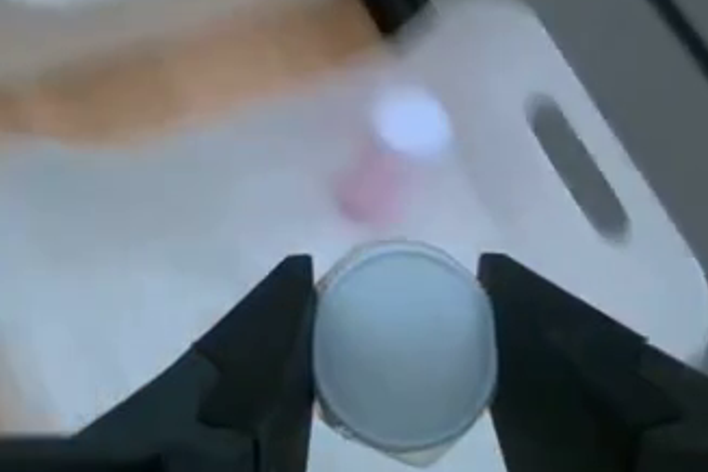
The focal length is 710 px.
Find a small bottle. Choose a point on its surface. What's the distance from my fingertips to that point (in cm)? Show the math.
Where the fingertips would meet: pixel (402, 301), depth ≈ 10.9 cm
Small bottle: pixel (399, 341), depth ≈ 8.9 cm
Forward = object depth − fingertip depth = 8.9 − 10.9 = -2.0 cm
Right of the fingertips ≈ -0.2 cm
Down from the fingertips ≈ 0.2 cm
Distance = √(forward² + right² + down²) = √((-2.0)² + (-0.2)² + 0.2²) = 2.0 cm
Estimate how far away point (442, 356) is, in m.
0.089
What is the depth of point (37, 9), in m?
0.232
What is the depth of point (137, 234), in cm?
25.8
